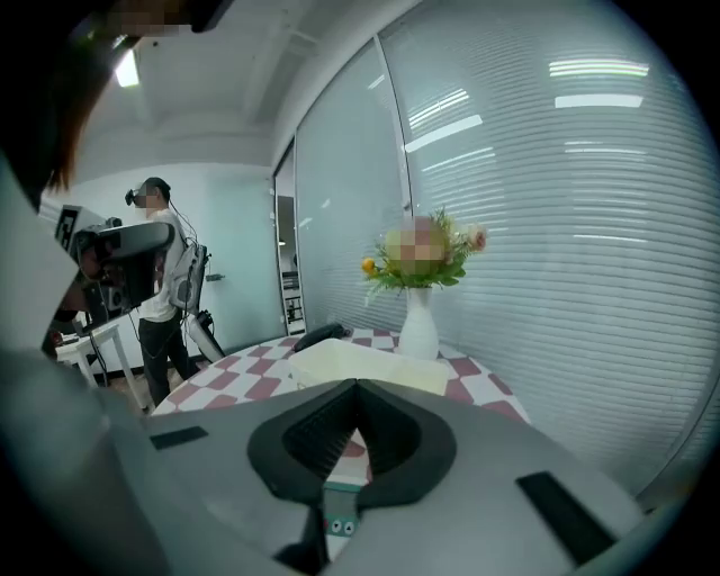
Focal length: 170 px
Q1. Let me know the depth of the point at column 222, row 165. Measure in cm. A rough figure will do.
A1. 152 centimetres

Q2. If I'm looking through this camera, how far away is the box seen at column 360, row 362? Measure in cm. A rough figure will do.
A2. 33 centimetres

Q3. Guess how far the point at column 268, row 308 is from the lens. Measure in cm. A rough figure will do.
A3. 209 centimetres

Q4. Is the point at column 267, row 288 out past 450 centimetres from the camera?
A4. no

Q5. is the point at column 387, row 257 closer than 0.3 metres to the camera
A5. no

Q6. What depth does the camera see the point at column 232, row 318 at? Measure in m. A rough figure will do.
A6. 1.81 metres

